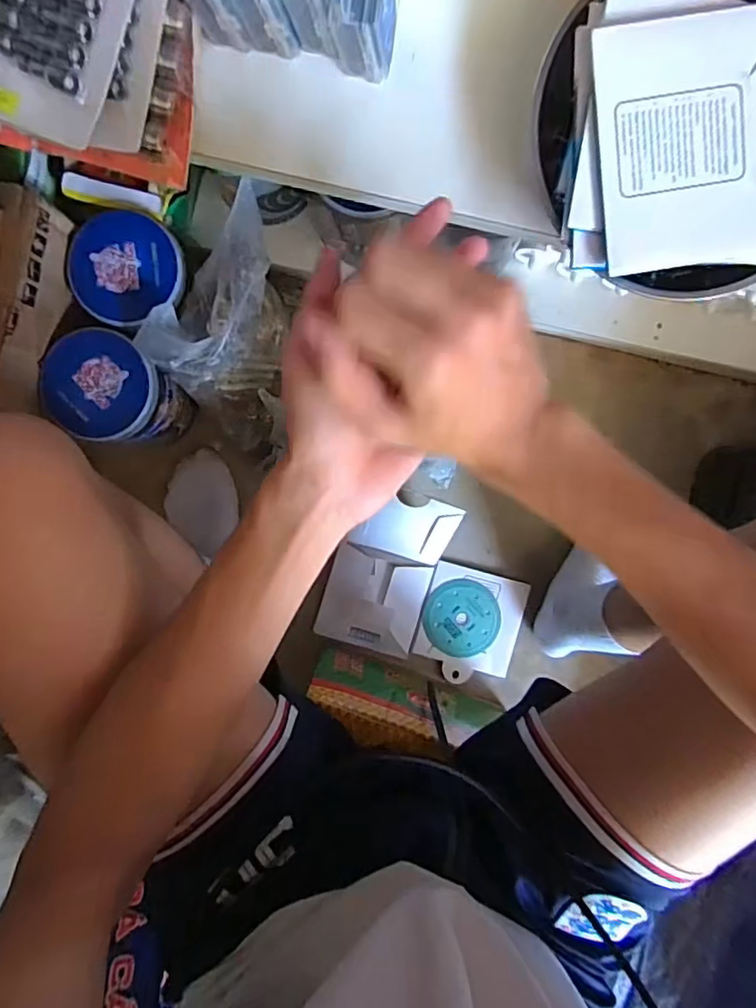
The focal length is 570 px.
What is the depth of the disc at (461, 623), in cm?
76.0
